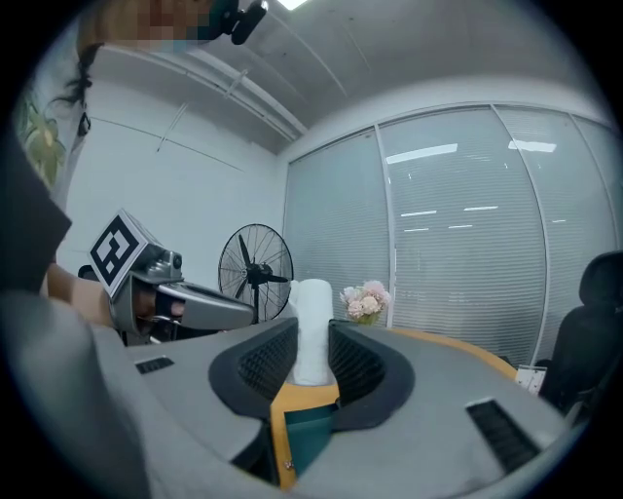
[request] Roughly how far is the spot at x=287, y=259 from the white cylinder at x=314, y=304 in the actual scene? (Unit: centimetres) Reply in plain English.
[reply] The straight-line distance between the spot at x=287, y=259 and the white cylinder at x=314, y=304 is 95.1 centimetres.
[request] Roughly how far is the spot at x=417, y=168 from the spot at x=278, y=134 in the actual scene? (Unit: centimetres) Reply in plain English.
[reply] The straight-line distance between the spot at x=417, y=168 and the spot at x=278, y=134 is 225.4 centimetres.
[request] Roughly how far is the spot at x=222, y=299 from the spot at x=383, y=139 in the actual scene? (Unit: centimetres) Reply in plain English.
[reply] The straight-line distance between the spot at x=222, y=299 and the spot at x=383, y=139 is 156.5 centimetres.
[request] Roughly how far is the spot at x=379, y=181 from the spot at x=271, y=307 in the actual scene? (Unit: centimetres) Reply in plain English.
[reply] The straight-line distance between the spot at x=379, y=181 and the spot at x=271, y=307 is 133.4 centimetres.
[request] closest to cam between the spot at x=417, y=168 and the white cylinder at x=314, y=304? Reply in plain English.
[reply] Checking the spot at x=417, y=168 against the white cylinder at x=314, y=304, the one with less depth is the white cylinder at x=314, y=304.
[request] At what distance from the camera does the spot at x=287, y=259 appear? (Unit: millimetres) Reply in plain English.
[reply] From the lens, the spot at x=287, y=259 is about 1053 millimetres away.
